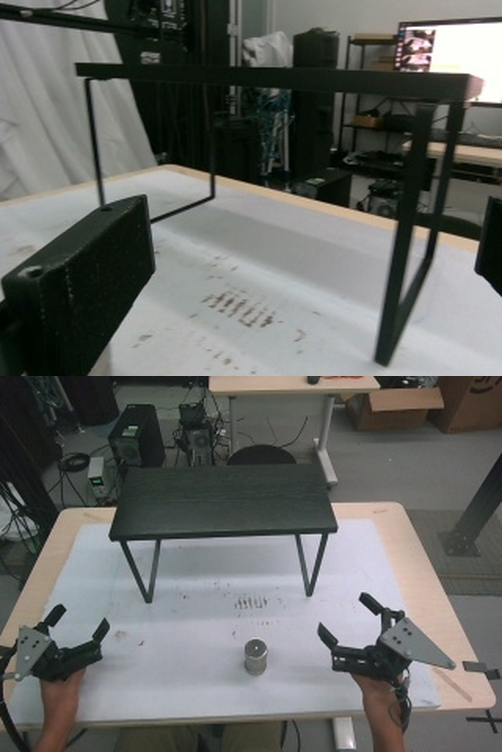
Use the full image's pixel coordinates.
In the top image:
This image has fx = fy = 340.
How far apart, point to point, are the bright screen near column 474, row 58 and point column 5, row 142? Round it.

2.1 metres

Determine whether the bright screen near column 474, row 58 is positioned farther from the camera than point column 367, row 157.

No

Quick one: depth of point column 5, row 142? Round it.

1.6 metres

How far back from the lens is point column 24, row 35? Round it.

1.6 metres

Give the depth of point column 242, row 281 relative to the camera. Round it.

0.4 metres

From where the camera sits, does point column 358, row 284 lie nearer than point column 256, row 176?

Yes

What's the depth to point column 271, row 161? Round it.

2.6 metres

Point column 242, row 281 to point column 24, row 35, how far? Round it.

1.8 metres

